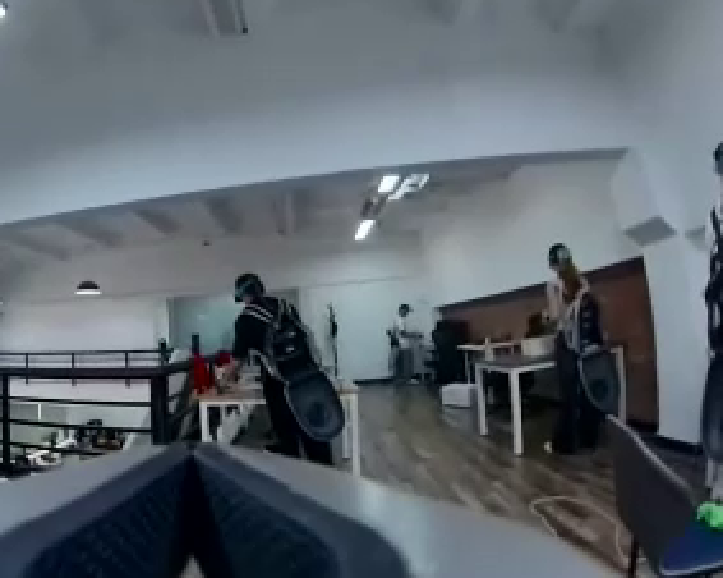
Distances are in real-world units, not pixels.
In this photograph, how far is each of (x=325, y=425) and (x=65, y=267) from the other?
18.142ft

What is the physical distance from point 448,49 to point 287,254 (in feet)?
14.444

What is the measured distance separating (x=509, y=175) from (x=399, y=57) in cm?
299.0

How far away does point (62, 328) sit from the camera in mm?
4953

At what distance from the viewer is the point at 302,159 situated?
8.204 feet

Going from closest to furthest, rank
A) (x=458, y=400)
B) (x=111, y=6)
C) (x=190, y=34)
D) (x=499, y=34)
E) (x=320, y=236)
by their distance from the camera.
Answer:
(x=111, y=6) < (x=190, y=34) < (x=499, y=34) < (x=458, y=400) < (x=320, y=236)

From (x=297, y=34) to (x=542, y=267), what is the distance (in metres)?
3.792

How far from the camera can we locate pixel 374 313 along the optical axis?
6.721m

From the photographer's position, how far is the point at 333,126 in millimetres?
2560

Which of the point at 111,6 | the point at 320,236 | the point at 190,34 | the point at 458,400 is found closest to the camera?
the point at 111,6

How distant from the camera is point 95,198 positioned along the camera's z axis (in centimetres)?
223.8

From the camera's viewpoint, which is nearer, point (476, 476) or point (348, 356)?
point (476, 476)

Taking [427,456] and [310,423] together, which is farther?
[427,456]

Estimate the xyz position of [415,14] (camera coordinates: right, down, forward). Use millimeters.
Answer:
(572, -2101, 2761)

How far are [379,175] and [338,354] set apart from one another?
4.305 metres

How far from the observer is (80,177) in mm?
2230

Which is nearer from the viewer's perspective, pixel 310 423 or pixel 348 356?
pixel 310 423

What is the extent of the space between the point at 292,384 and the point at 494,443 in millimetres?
2430

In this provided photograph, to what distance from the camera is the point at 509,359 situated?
4033 mm

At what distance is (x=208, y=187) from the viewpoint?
237.8 centimetres

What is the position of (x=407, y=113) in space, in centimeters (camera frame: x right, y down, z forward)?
(37.3, -119.2, 265.0)

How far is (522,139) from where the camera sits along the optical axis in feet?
9.019

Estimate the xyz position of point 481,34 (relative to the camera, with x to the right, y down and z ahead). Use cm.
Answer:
(107.3, -191.1, 282.6)
